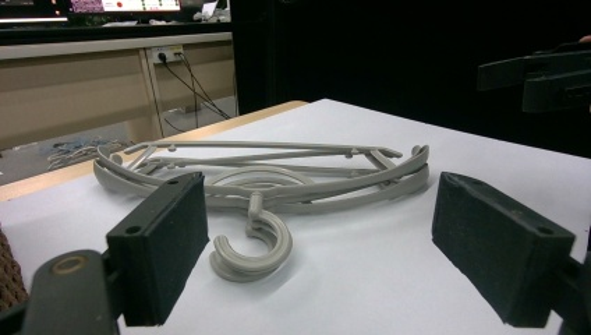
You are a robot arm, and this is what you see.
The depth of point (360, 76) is 118 centimetres.
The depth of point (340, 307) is 23 centimetres.
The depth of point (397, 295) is 24 centimetres.
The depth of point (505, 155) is 45 centimetres.
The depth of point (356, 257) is 27 centimetres.
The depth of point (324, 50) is 128 centimetres.
